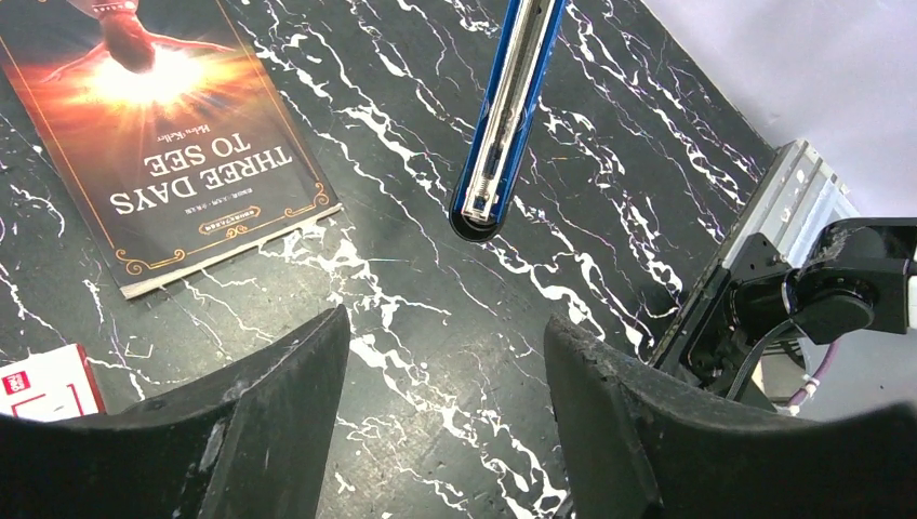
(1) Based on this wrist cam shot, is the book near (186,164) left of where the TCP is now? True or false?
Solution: True.
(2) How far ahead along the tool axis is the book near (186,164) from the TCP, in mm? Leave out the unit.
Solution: 159
